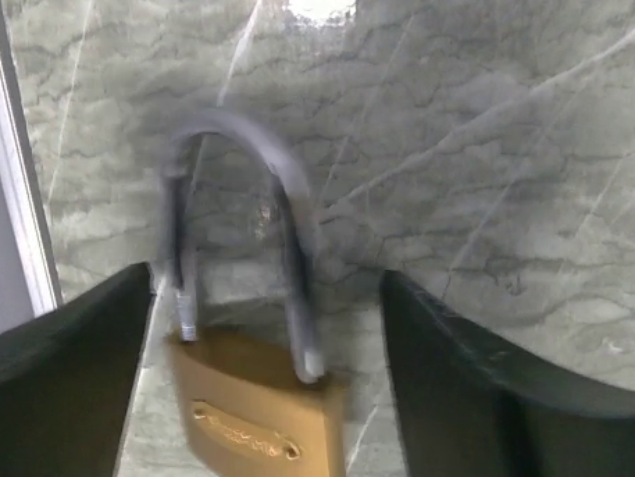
**How far away does the spot at pixel column 356, row 38 sit from the point where this was shot?**
12.8 centimeters.

**Along the viewing direction, how far away is the spot at pixel column 211, row 120?**
14.1 centimeters.

**I wonder if the spot at pixel column 421, row 338 is further away from the camera than the spot at pixel column 178, row 216.**
No.

**Depth reading at the spot at pixel column 510, row 335?**
15.7 centimeters.

**Would you say the spot at pixel column 402, row 420 sits under 20 centimeters away from the camera?**
Yes.

**How far is the spot at pixel column 361, row 111 from where the picture was taken?**
13.6 centimeters.

**what's the real distance the spot at pixel column 178, row 216 to the spot at pixel column 402, row 420**
8.1 centimeters.

